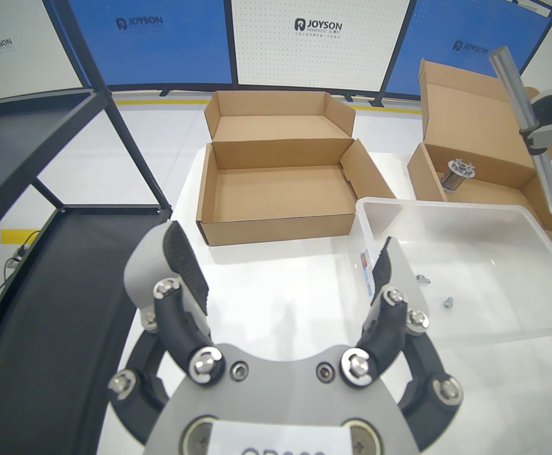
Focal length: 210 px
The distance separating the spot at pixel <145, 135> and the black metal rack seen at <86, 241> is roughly one hundred forty centimetres.
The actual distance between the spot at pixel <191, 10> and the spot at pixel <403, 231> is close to two hundred seventeen centimetres.
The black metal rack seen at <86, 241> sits fifty-six centimetres from the camera.
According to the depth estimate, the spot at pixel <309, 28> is one hundred forty-eight centimetres from the camera.
